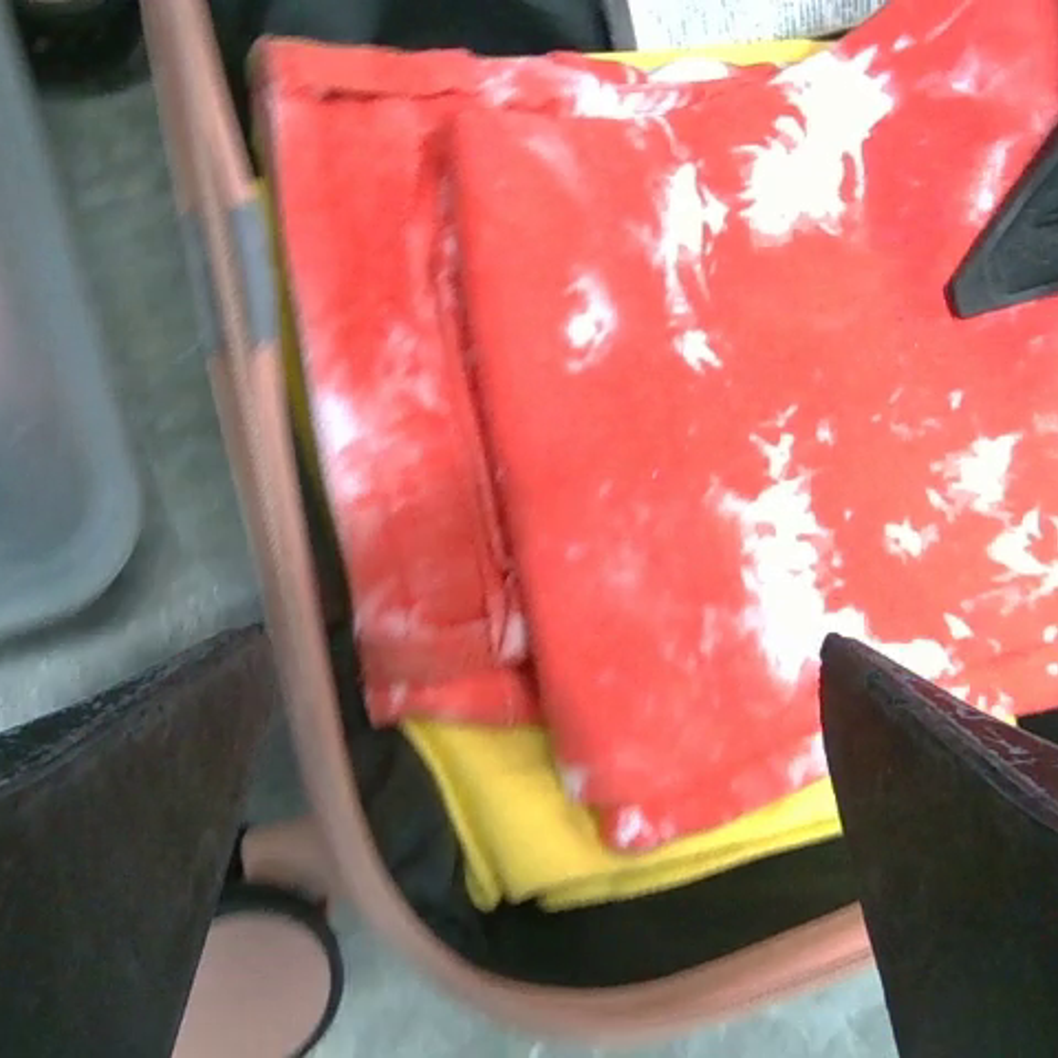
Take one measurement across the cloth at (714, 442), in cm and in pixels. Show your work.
True size ≈ 23.3 cm
Edge pixels: (667, 70), (761, 803)
Size in the image = √((761 - 667)² + (803 - 70)²) = 739 px
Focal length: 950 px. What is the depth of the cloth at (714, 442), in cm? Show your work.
Depth = focal length × true size / size in the image = 950 × 23.3 / 739 = 30.0 cm
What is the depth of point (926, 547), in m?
0.32
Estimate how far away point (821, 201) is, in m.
0.33
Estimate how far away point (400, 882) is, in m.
0.22
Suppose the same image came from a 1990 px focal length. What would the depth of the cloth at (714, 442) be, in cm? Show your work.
Depth = focal length × true size / size in the image = 1990 × 23.3 / 739 = 62.7 cm
